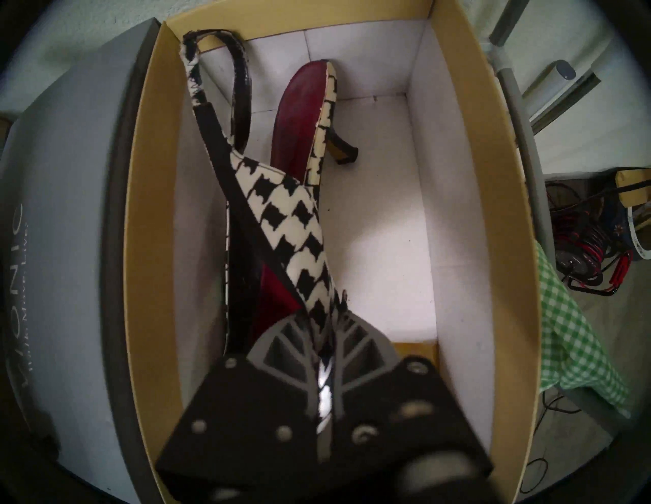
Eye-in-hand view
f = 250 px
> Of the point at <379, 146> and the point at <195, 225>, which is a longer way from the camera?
The point at <379, 146>.
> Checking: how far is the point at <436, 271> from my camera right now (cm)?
15.6cm.
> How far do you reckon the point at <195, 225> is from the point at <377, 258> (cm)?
11.5cm.
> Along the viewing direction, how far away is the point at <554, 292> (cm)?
10.6cm.
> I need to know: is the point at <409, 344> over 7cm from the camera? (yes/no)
Yes.
